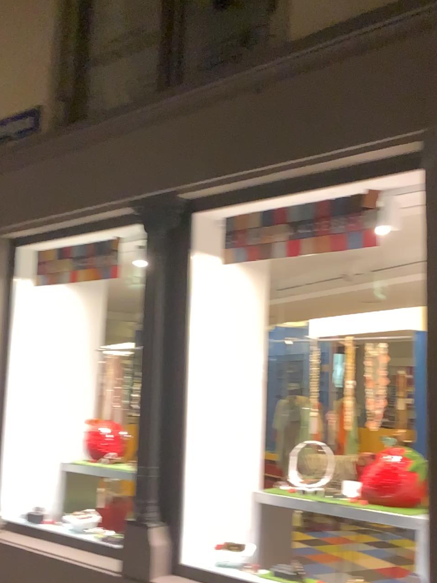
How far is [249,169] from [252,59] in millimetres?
616

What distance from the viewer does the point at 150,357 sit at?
14.9ft

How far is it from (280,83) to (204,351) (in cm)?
175

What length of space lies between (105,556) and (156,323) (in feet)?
5.03

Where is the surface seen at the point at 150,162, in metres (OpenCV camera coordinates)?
(-0.43, -0.81, 4.58)

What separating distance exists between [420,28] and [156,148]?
1837 millimetres

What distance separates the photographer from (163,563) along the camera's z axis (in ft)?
14.1

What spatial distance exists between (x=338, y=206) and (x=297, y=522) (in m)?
1.87

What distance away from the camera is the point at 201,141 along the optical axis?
4279 millimetres

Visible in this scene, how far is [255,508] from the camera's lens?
4596mm

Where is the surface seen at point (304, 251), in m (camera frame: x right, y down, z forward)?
(0.46, -0.22, 3.90)

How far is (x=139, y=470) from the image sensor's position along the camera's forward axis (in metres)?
4.47

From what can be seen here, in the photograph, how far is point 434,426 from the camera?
10.0ft

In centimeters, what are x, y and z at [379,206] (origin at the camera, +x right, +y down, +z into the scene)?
(84, -44, 377)

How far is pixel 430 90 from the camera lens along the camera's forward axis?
3256 mm

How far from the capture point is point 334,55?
365cm

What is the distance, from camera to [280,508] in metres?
4.41
